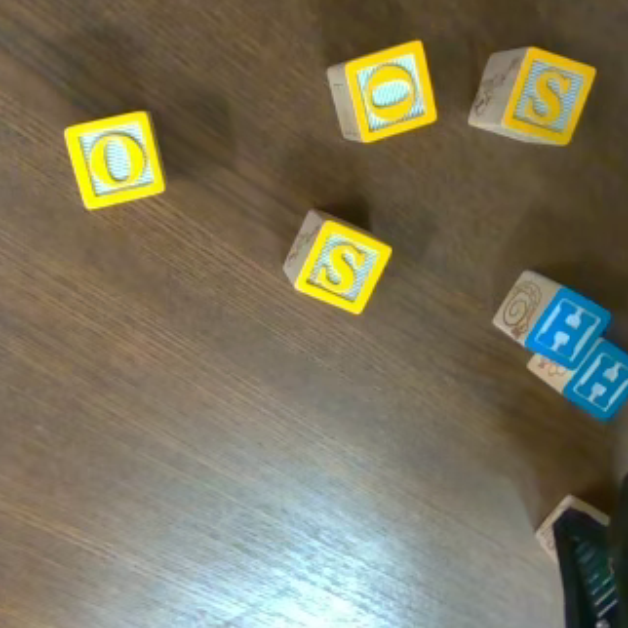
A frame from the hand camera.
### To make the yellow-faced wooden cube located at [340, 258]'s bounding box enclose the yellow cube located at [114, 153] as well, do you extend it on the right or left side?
Left.

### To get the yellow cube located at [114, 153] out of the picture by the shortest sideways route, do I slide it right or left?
Left.

